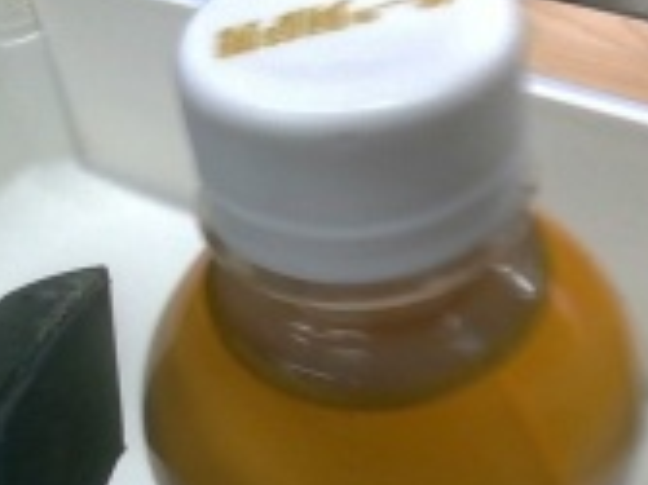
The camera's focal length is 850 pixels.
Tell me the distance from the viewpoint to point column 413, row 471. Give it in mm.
Its depth is about 77 millimeters.
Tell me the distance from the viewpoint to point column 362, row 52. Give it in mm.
Its depth is about 66 millimeters.
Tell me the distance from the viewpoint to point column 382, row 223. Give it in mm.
Its depth is about 67 millimeters.
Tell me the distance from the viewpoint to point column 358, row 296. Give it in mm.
Its depth is about 73 millimeters.
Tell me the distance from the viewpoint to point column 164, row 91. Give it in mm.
Its depth is about 298 millimeters.
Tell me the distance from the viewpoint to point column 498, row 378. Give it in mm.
Its depth is about 78 millimeters.
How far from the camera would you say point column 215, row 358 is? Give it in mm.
Estimated at 79 millimeters.
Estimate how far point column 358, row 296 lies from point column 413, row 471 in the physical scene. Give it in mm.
Around 18 millimeters.
